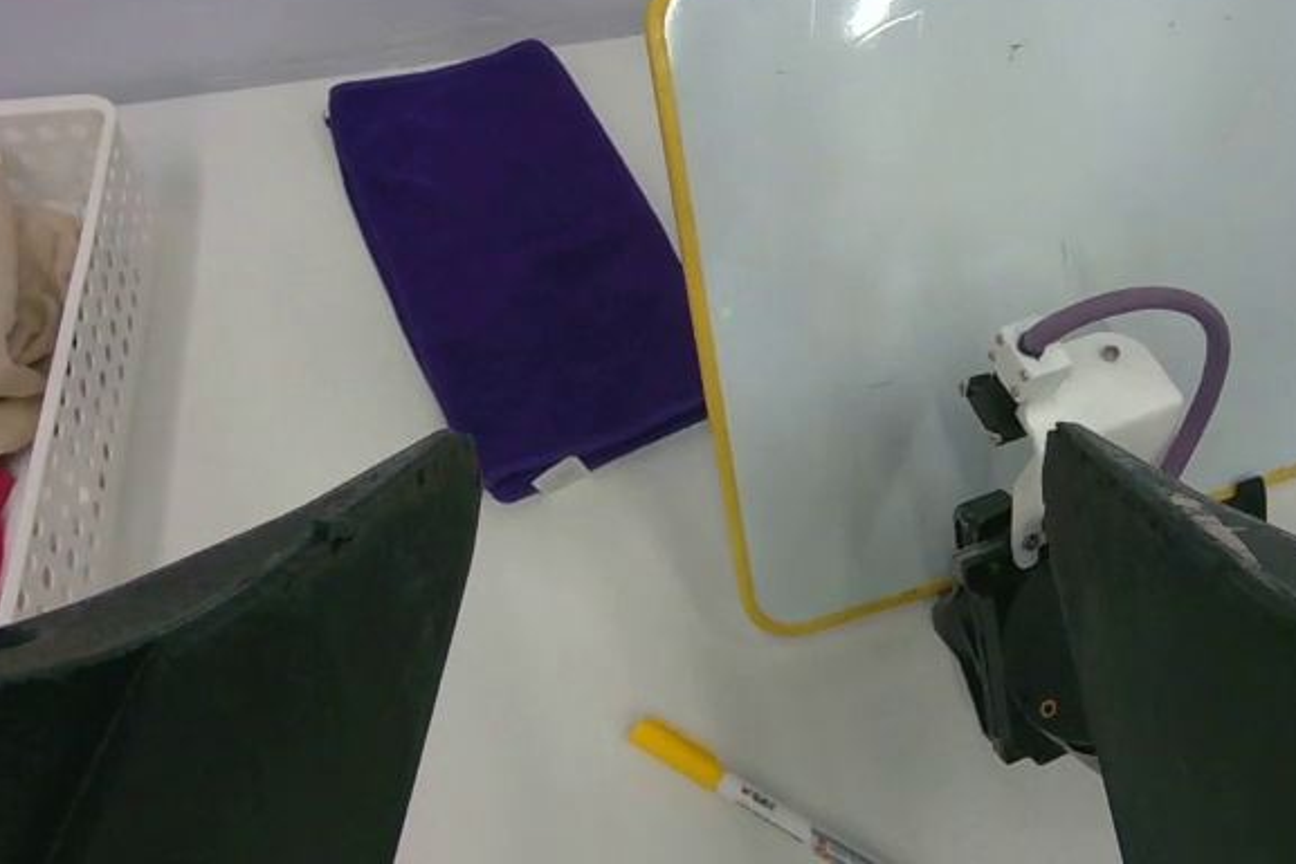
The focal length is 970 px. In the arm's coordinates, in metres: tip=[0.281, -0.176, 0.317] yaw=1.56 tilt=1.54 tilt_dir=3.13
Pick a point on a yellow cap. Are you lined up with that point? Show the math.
Yellow cap: pixel (659, 739)
Spot straight below the gripper: (705, 837)
Error right in the image ≈ -0.021 m
Error up in the image ≈ 0.035 m
Image right, in the arm's axes = (cos(yaw), sin(yaw)) = (cos(1.56), sin(1.56)) = (0.011, 1.000)
Image up, in the arm's axes = (-sin(yaw), cos(yaw)) = (-1.000, 0.011)
Move = error right × image right + error up × image up = -0.021 × (0.011, 1.000) + 0.035 × (-1.000, 0.011) = (-0.035, -0.021) m
Goal = tip + move = (0.281, -0.176) + (-0.035, -0.021) = (0.246, -0.197) m
Distance to move = √((-0.035)² + (-0.021)²) = 0.041 m
Lined up (within 0.02 m)? 0.041 ≥ 0.02, so no
